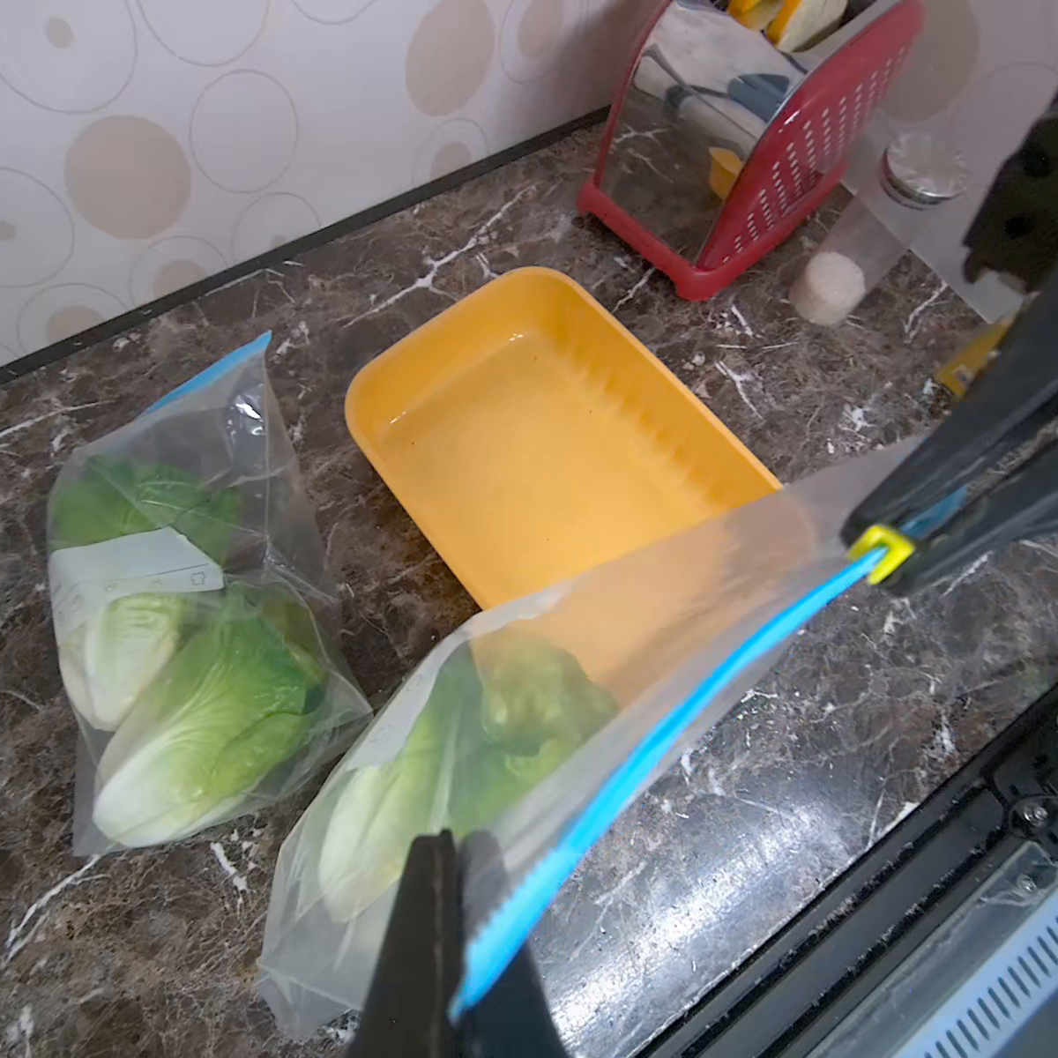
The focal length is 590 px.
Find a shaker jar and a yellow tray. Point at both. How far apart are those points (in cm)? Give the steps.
Shaker jar: pixel (920, 178), depth: about 48.1 cm
Yellow tray: pixel (543, 446), depth: about 55.2 cm
Offset in the image plane: about 35.5 cm
Depth offset = 55.2 - 48.1 = 7.1 cm
Distance = sqrt(offset in the image plane^2 + depth offset^2) = sqrt(35.5^2 + 7.1^2) = 36.2 cm
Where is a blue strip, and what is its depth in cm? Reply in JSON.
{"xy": [502, 935], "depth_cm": 7.1}
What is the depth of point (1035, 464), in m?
0.117
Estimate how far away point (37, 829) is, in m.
0.433
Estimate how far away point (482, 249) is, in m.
0.639
